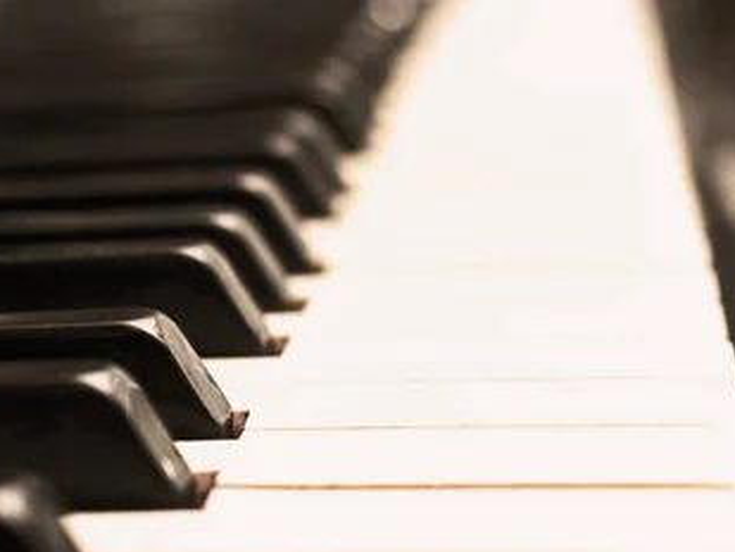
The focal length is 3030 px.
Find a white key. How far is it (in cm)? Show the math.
Position in the image: (474, 360)
Endpoints: (208, 365), (731, 355)
Size in the image = √((731 − 208)² + (365 − 355)²) = 523 px
Physical size ≈ 5.8 cm
Distance from the camera = focal length × physical size / size in the image = 3030 × 5.8 / 523 = 33.6 cm
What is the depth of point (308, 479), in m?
0.300
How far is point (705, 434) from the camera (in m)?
0.304
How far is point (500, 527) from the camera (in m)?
0.284
